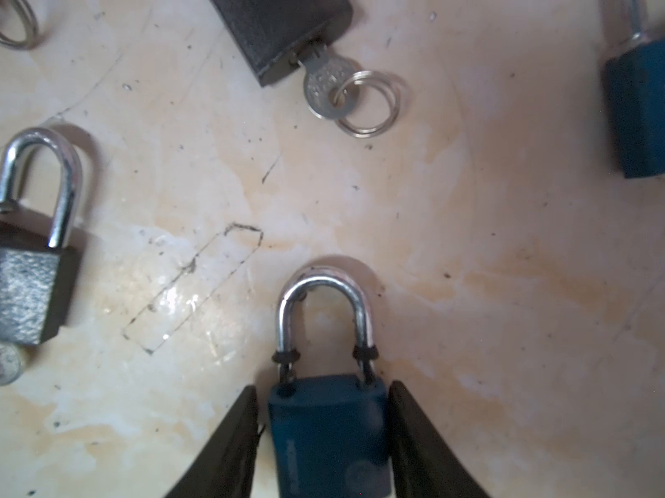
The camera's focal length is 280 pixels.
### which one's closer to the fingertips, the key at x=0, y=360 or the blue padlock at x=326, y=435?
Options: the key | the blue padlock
the blue padlock

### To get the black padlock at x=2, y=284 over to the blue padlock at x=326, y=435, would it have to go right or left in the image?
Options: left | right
right

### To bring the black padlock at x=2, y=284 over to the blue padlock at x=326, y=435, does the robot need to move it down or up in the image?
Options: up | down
down

